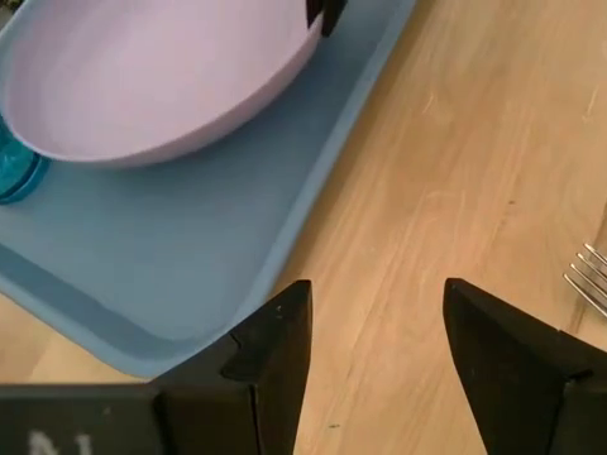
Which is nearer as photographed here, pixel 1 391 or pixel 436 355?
pixel 1 391

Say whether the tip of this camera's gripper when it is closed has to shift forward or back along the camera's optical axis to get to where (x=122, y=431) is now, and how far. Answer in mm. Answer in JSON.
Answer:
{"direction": "back", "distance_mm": 70}

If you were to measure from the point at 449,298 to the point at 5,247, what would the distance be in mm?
345

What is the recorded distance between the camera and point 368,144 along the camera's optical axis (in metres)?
0.264

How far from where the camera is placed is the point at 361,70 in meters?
0.285

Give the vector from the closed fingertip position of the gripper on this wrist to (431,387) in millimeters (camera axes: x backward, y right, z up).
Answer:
(-93, 45, -61)

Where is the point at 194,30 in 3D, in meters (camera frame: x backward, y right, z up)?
(-0.341, -0.088, 0.159)

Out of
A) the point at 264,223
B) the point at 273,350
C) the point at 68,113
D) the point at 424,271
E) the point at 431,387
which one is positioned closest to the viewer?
the point at 273,350

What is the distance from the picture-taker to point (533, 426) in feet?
0.203

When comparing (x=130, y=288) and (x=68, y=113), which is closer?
(x=130, y=288)

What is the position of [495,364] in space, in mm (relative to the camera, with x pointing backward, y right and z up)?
(-74, 36, -26)

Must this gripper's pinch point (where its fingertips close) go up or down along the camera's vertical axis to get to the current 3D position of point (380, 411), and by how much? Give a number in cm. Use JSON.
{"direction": "down", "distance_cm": 7.4}

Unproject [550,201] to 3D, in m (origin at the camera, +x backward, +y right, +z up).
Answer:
(-0.216, 0.138, 0.014)

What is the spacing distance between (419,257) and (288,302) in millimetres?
154

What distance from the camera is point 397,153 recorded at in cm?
25.5

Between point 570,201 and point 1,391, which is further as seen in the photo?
point 570,201

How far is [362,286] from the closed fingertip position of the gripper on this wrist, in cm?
12.5

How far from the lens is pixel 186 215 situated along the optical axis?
0.284 meters

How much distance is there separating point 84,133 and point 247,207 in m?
0.143

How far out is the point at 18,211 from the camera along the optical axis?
1.090ft

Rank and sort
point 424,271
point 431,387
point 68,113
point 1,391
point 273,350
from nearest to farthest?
point 1,391, point 273,350, point 431,387, point 424,271, point 68,113

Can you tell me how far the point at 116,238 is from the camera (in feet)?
0.967

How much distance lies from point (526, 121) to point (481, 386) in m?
0.209

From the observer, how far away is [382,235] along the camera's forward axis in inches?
9.40

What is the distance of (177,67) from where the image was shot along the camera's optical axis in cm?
33.2

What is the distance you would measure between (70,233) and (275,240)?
0.158 meters

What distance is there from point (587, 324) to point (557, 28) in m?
0.191
